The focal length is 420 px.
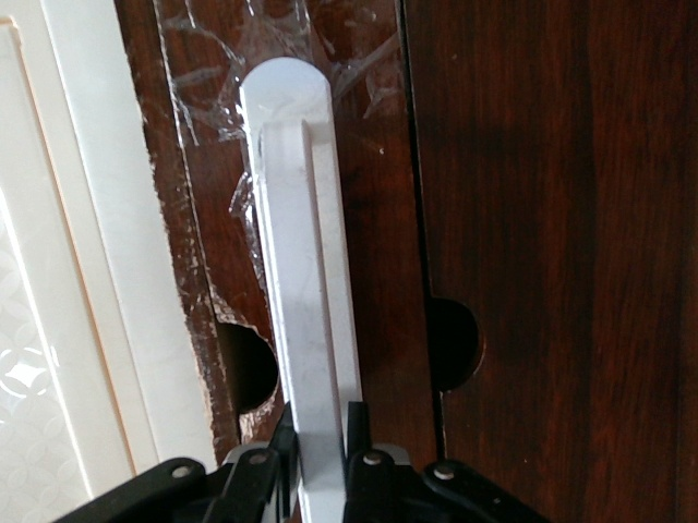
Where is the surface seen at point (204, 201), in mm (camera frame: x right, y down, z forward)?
(-56, -25, 161)

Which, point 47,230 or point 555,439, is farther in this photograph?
point 555,439

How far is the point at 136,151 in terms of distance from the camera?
6.21 inches

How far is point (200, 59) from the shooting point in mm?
149

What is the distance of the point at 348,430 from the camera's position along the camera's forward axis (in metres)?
0.135

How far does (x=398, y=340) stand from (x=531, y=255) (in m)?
0.062

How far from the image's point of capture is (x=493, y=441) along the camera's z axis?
0.185 metres

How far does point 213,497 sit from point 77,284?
11.3 centimetres

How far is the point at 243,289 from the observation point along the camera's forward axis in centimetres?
16.7

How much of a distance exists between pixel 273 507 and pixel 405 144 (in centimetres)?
12.6

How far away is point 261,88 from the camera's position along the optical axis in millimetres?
144

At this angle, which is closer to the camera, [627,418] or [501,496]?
[501,496]

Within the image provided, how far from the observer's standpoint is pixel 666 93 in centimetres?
15.1

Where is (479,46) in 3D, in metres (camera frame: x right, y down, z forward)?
(0.044, -0.077, 0.146)

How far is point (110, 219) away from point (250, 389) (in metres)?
0.088

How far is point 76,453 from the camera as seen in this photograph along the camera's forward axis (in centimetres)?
18.9

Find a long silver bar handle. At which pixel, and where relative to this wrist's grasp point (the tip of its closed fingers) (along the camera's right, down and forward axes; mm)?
(305,240), offset (-2, -61, -30)

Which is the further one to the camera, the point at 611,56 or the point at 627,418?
the point at 627,418
